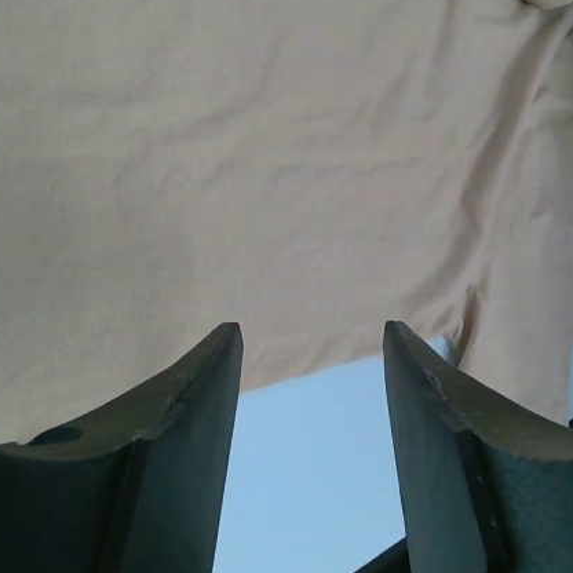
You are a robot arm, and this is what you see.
remaining TCP advance to the tan cloth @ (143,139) ... 104 millimetres
the tan cloth sideways distance from gripper ... 69 millimetres left
